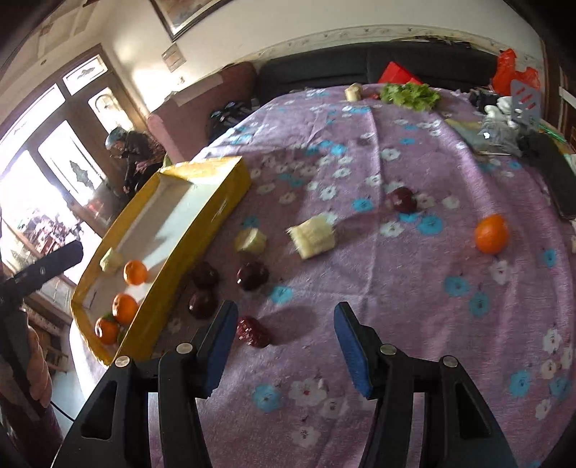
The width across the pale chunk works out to 3 centimeters.
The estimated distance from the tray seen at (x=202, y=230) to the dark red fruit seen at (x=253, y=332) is 13 centimeters.
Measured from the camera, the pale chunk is 18 centimeters away.
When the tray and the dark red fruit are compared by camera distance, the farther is the tray.
